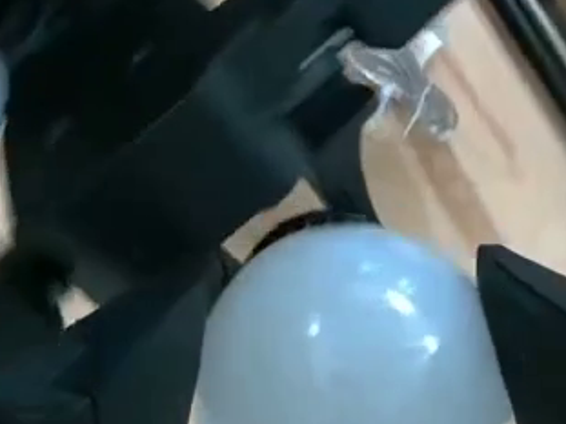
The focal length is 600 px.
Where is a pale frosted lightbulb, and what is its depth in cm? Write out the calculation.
Position in the image: (353, 404)
Endpoints: (202, 364), (495, 364)
Span in pixels = 495 - 202 = 293 px
Real span ≈ 4.7 cm
Distance from the camera = focal length · real span / span in pixels = 600 · 4.7 / 293 = 9.6 cm
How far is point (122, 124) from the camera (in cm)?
11.8
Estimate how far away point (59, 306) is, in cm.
16.1
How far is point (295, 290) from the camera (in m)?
0.09
